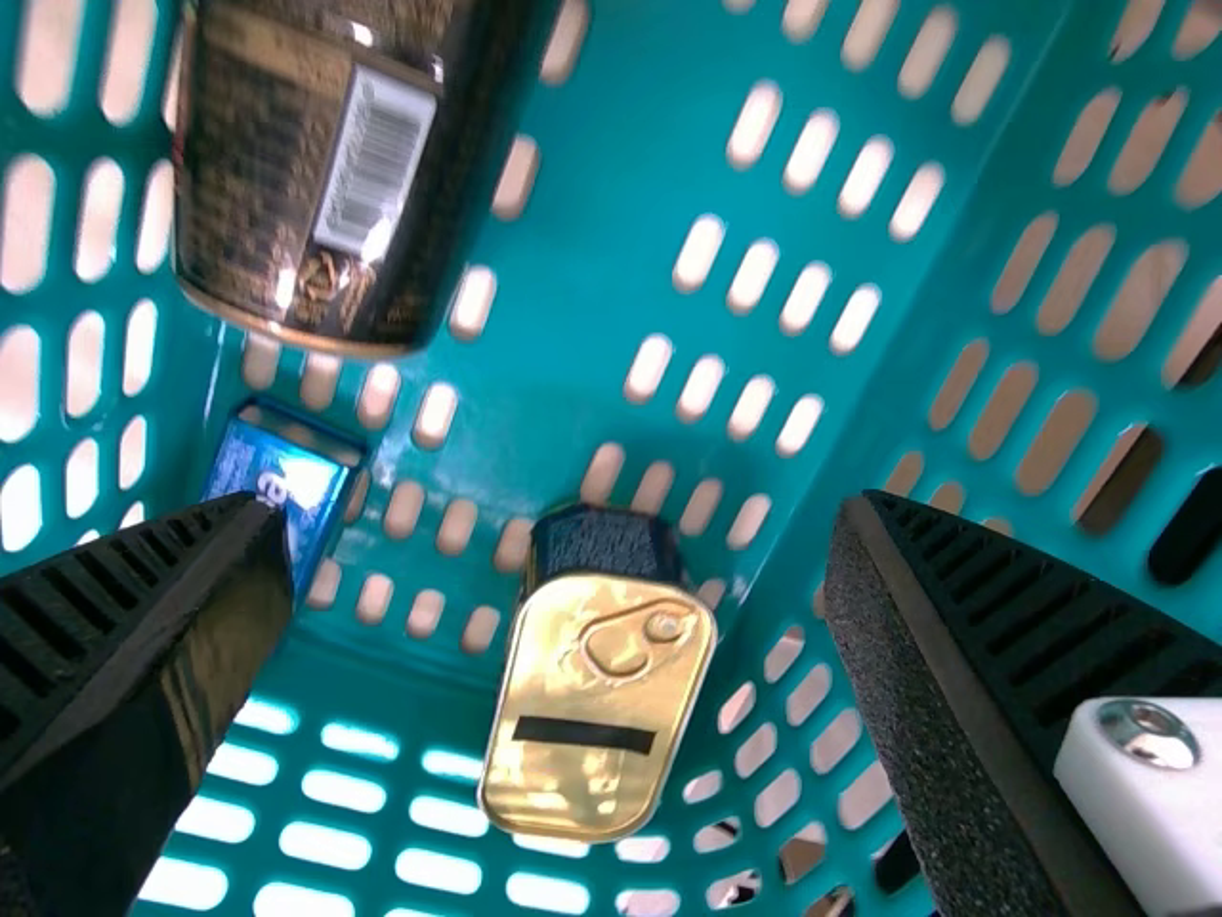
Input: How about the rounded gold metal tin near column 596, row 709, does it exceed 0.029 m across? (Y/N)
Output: Y
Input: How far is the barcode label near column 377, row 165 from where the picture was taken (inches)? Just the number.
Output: 5.6
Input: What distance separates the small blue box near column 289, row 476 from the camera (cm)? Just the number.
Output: 21.4
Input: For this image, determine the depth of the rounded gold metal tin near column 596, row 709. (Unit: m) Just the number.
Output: 0.218
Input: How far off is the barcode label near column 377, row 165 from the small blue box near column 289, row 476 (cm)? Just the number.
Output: 10.6
